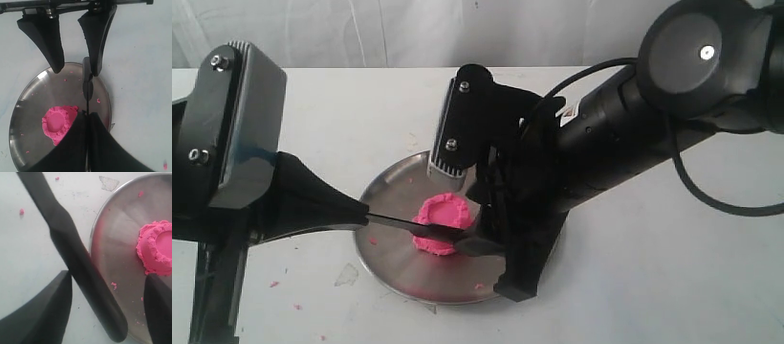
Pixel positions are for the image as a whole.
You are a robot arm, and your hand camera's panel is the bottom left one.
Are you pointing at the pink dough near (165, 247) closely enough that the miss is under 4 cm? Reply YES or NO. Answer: NO
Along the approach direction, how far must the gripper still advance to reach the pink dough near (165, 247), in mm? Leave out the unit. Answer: 135
